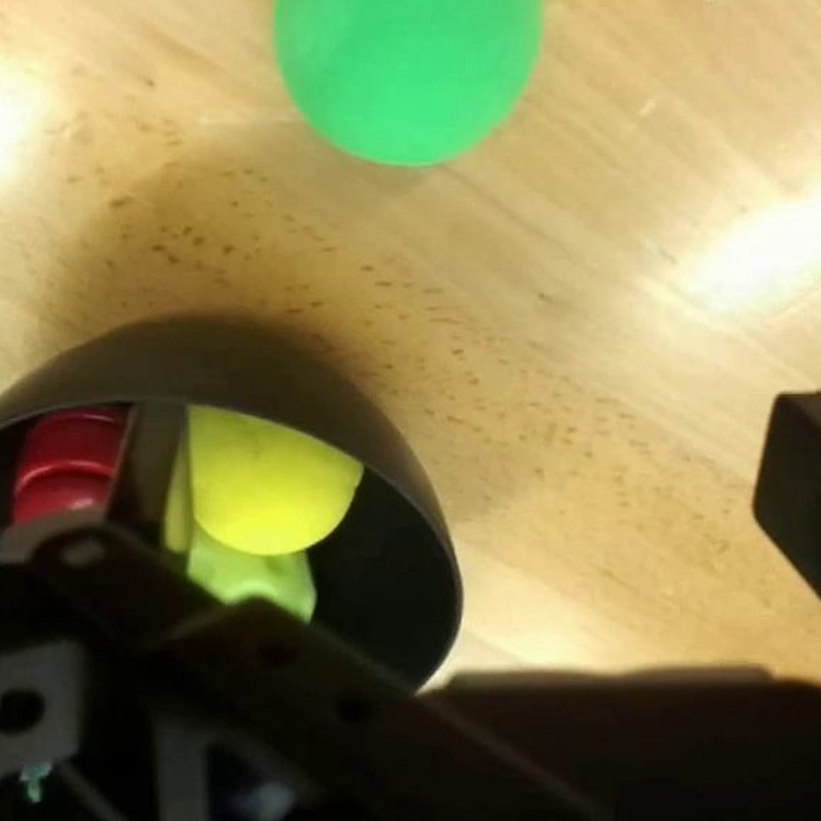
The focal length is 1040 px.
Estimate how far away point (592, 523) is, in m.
0.375
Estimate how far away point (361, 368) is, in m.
0.334
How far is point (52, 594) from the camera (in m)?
0.105
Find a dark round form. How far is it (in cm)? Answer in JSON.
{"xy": [214, 362], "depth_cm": 28.9}
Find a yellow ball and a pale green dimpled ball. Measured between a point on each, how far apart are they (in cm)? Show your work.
Yellow ball: pixel (277, 482), depth ≈ 30.2 cm
Pale green dimpled ball: pixel (409, 2), depth ≈ 20.2 cm
Offset across the image ≈ 10.5 cm
Depth offset = 30.2 - 20.2 = 10.0 cm
Total distance = √(offset across the image² + depth offset²) = √(10.5² + 10.0²) = 14.5 cm
